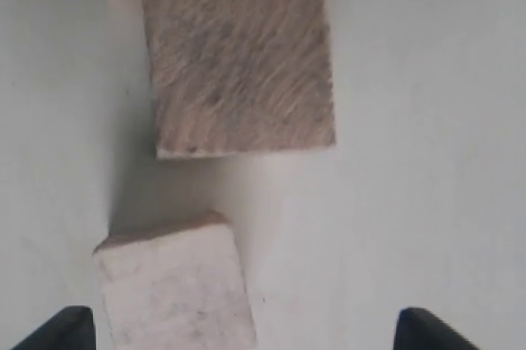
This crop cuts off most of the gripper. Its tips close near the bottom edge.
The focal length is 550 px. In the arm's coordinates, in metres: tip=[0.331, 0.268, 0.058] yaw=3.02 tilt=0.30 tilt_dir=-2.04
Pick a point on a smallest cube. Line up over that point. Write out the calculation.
Smallest cube: at (177, 294)
Going straight down, the gripper lands at: (229, 310)
Offset right in the image ~ -0.014 m
Offset up in the image ~ 0.005 m
Image right, in the arm's axes = (cos(yaw), sin(yaw)) = (cos(3.02), sin(3.02)) = (-0.993, 0.121)
Image up, in the arm's axes = (-sin(yaw), cos(yaw)) = (-0.121, -0.993)
Move = offset right * image right + offset up * image up = -0.014 * (-0.993, 0.121) + 0.005 * (-0.121, -0.993) = (0.013, -0.007) m
New position = tip + move = (0.331, 0.268) + (0.013, -0.007) = (0.344, 0.261) m
Distance to move = sqrt(0.013**2 + (-0.007)**2) = 0.015 m
Lined up to begin with (within 0.02 m)? 0.015 < 0.02, so yes
